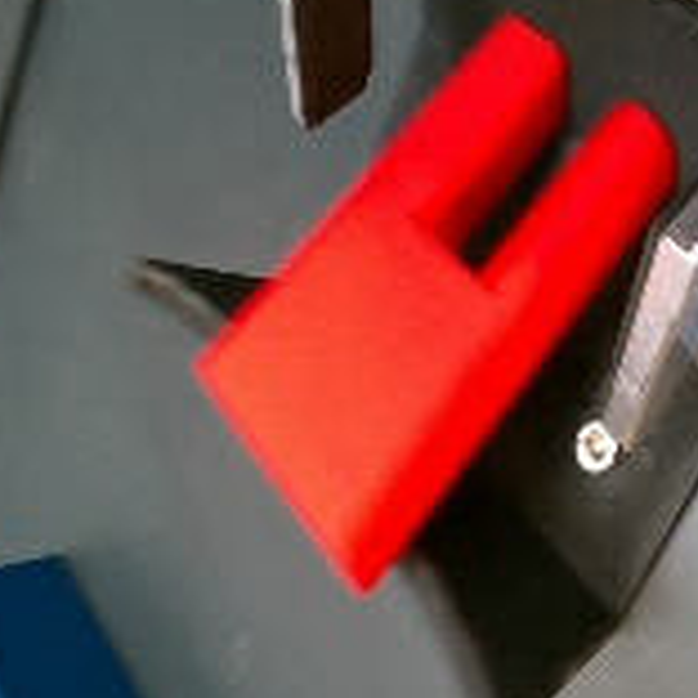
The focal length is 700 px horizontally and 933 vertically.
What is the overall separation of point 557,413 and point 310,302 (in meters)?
0.072

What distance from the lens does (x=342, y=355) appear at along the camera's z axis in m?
0.148

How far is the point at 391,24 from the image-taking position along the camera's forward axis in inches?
8.90

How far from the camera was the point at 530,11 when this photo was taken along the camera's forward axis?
0.171m

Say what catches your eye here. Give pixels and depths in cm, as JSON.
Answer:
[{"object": "dark fixture", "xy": [539, 619], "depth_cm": 14.9}]

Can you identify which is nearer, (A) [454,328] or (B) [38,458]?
(A) [454,328]

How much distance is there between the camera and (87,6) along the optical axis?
0.329m

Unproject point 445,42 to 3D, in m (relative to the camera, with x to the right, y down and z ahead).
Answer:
(0.029, -0.068, 0.206)

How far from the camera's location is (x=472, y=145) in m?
0.162

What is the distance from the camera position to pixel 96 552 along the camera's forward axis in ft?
1.039

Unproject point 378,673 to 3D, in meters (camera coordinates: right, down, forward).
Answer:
(0.010, 0.078, 0.224)

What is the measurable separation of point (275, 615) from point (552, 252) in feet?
0.502

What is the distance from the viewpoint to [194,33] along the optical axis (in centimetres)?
28.4

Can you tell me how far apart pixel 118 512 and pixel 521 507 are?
19.0 cm

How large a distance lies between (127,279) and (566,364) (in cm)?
19.8

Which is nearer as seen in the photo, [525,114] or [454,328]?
[454,328]

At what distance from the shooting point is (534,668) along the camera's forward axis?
0.135m

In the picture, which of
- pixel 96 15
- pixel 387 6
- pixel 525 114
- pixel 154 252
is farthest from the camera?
pixel 96 15
